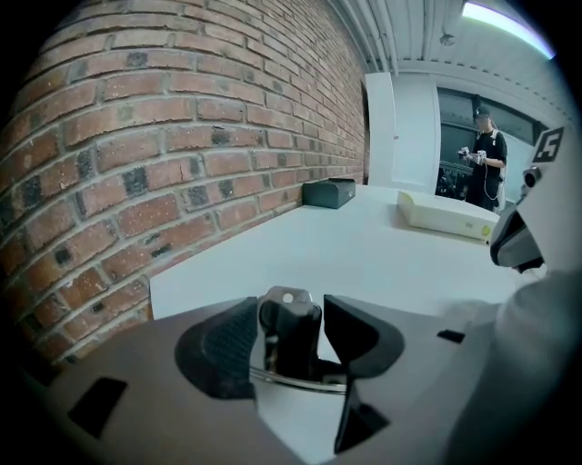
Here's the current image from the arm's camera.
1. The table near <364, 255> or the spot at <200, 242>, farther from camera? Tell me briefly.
The spot at <200, 242> sits farther back.
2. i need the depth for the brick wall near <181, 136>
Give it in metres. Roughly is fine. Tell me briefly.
Its depth is about 0.18 metres.
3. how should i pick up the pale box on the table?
hold it by its sides and keep it level
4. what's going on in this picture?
a gripper is held over a white table beside a brick wall, with a dark box and a pale box on the table and a person in dark clothes standing in the background.
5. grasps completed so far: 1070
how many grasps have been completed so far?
1070 grasps
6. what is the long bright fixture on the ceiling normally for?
lighting up the room
